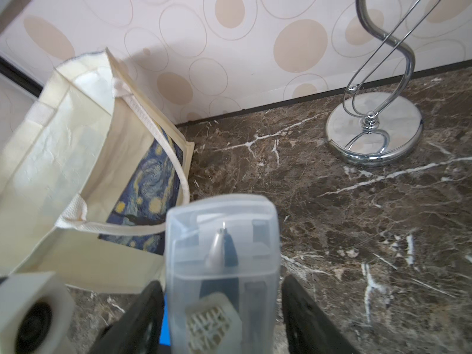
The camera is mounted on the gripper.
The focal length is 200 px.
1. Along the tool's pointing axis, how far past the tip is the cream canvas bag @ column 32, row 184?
24.5 cm
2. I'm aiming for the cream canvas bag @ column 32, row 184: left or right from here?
Left
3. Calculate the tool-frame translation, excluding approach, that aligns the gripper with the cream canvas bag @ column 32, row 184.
Left by 34.2 cm and down by 8.3 cm
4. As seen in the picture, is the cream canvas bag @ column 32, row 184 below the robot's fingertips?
No
